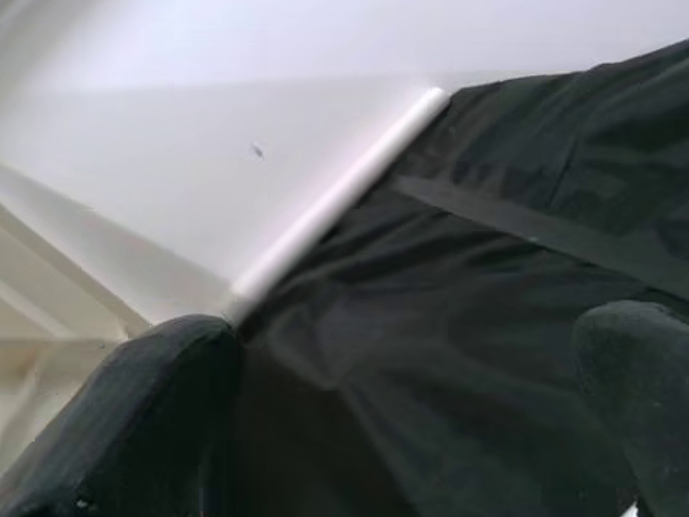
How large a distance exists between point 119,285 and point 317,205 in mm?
200

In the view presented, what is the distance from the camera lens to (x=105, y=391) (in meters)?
0.070

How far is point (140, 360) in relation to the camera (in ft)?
0.251

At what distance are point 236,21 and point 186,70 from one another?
0.193ft

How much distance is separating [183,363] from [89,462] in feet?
0.062

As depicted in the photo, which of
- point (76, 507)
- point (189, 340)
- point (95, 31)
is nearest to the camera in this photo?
point (76, 507)

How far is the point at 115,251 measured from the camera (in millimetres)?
550

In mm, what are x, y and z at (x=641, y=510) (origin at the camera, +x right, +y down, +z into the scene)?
(47, 40, 90)

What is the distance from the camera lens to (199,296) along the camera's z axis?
0.585 meters

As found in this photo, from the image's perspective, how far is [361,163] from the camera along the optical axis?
1.895ft

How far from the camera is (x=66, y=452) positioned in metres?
0.062

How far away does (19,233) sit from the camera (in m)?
0.510

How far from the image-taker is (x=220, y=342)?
0.284ft

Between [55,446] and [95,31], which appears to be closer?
[55,446]

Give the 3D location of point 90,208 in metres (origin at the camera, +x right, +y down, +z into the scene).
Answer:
(-0.226, -0.045, 0.532)

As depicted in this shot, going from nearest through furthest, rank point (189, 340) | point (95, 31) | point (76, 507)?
1. point (76, 507)
2. point (189, 340)
3. point (95, 31)

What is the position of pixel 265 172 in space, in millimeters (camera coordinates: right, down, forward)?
(-75, -82, 559)

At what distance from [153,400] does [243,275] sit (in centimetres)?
52.3

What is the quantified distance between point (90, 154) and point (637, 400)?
1.694ft

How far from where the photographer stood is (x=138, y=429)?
2.58 inches

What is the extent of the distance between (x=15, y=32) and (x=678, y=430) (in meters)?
0.533

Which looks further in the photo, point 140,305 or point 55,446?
point 140,305

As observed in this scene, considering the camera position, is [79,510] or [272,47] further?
[272,47]
